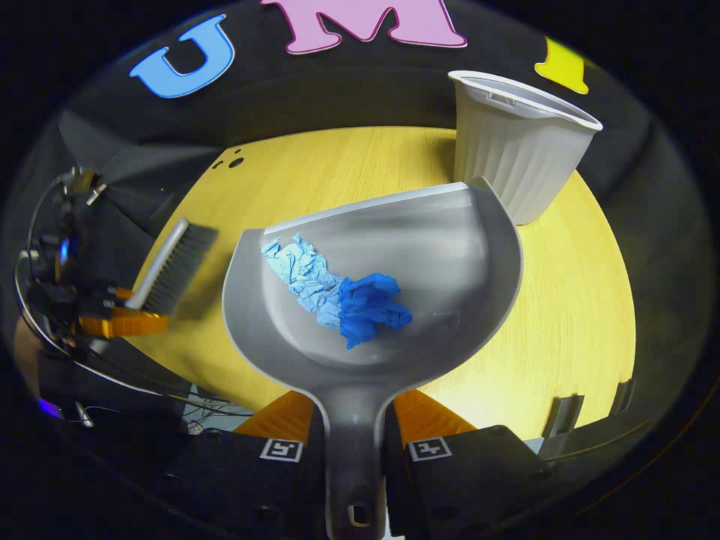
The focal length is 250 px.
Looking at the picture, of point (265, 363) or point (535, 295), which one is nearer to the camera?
point (265, 363)

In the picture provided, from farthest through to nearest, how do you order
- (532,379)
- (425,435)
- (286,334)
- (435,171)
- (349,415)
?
(435,171)
(532,379)
(286,334)
(349,415)
(425,435)

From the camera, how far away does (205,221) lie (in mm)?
506

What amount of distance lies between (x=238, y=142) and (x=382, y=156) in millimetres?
464

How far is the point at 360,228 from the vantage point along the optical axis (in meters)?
0.203

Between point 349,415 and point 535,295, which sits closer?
point 349,415

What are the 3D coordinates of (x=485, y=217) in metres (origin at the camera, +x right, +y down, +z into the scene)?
(0.098, -0.046, 0.165)

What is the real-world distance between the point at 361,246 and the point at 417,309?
0.076 metres

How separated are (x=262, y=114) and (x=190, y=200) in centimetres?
34.8

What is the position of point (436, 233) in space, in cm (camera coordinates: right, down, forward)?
(6.2, -3.3, 18.5)

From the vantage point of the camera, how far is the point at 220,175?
1.903 feet

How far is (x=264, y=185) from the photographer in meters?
0.521

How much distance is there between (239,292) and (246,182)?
0.498 m

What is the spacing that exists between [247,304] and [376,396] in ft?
0.419

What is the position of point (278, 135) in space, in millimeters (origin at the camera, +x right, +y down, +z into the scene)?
(-229, -445, 565)

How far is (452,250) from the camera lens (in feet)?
0.583

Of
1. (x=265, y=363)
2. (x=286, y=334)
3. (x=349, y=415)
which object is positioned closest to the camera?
(x=349, y=415)

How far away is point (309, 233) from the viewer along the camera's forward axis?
213 millimetres

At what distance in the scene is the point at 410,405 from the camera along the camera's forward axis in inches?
4.05

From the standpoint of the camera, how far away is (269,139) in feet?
1.987

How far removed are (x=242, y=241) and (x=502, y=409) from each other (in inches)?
15.29

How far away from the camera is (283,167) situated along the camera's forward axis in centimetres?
53.5

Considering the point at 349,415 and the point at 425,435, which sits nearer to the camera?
the point at 425,435
